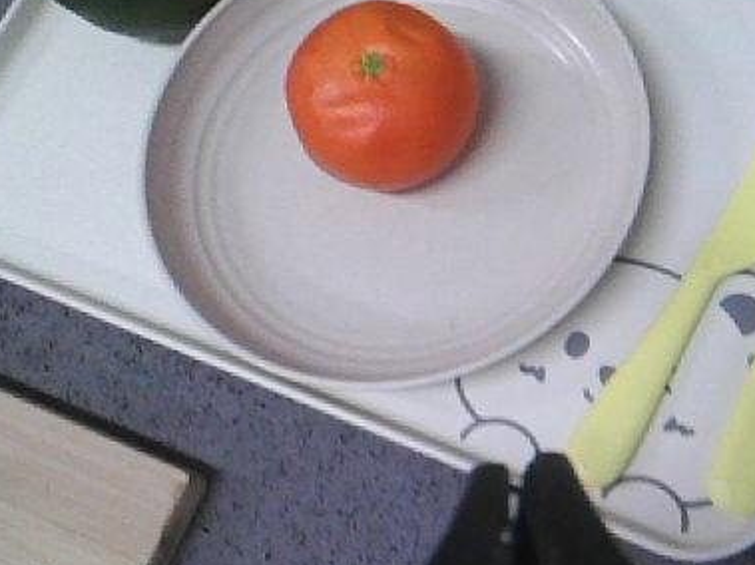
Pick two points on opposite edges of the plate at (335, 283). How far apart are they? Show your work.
Actual size ≈ 19.7 cm
Edge pixels: (146, 155), (648, 155)
Apparent size = 648 − 146 = 502 px
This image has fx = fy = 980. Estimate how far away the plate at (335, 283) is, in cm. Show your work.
Distance = focal length × actual size ÷ apparent size = 980 × 19.7 ÷ 502 = 38.5 cm
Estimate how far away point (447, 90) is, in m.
0.351
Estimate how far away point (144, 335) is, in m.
0.374
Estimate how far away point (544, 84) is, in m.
0.406
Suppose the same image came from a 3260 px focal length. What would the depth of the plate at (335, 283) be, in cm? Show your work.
Distance = focal length × actual size ÷ apparent size = 3260 × 19.7 ÷ 502 = 127.9 cm
